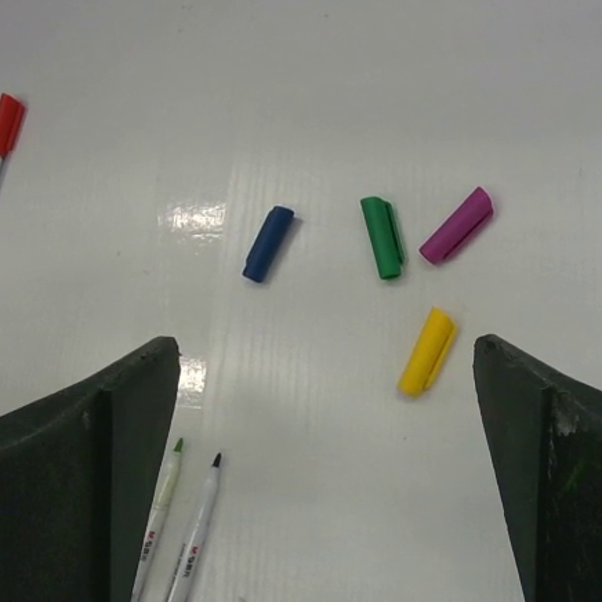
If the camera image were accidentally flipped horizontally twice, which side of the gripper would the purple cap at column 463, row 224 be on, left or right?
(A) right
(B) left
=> (A) right
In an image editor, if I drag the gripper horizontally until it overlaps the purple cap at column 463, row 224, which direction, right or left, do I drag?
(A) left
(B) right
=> (B) right
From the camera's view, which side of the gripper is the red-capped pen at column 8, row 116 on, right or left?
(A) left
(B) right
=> (A) left
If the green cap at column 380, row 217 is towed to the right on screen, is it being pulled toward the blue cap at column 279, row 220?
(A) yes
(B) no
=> (B) no
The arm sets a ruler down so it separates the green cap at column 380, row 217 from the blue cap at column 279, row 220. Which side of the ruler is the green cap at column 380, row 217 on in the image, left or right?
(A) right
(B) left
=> (A) right
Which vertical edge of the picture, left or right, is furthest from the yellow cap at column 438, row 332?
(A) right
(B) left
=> (B) left
